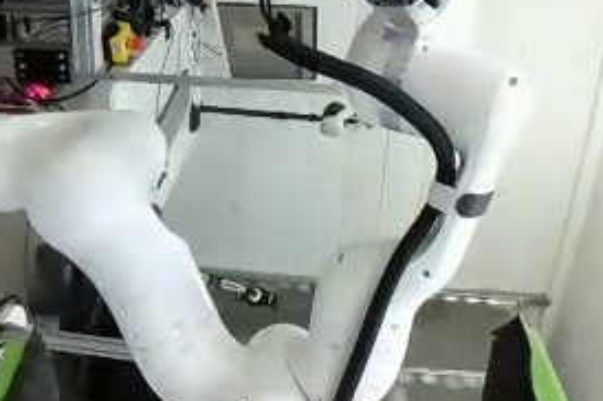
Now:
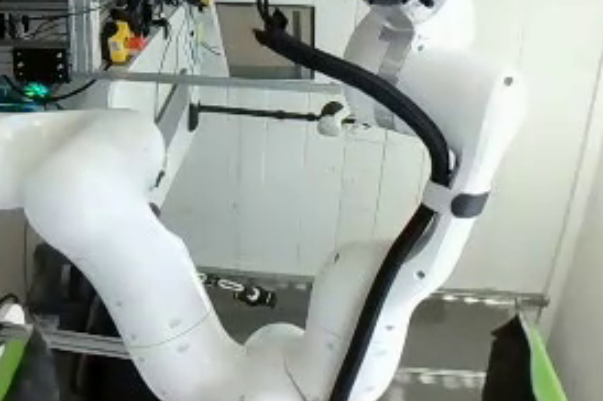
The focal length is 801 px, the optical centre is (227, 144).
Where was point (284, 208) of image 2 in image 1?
[286, 209]
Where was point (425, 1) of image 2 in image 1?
[431, 2]
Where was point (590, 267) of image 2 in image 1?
[592, 268]
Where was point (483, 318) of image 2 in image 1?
[484, 318]
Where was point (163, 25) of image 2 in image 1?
[165, 26]
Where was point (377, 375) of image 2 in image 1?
[381, 375]
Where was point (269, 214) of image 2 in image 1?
[271, 215]
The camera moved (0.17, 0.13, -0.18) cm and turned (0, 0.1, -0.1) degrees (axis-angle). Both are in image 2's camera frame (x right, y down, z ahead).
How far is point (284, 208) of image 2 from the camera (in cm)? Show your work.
In image 1: (286, 209)
Lens distortion: small
Corrected for the turn = (286, 209) rotated by (0, -0.1, 0.1) degrees = (284, 209)
Shift in y = 209 - 208 = 1 px, too small to triangulate
Depth by eye: about 405.5 cm
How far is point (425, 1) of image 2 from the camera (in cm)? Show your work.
In image 1: (431, 2)
Lens distortion: too large to triangulate
Depth by eye: about 70.7 cm
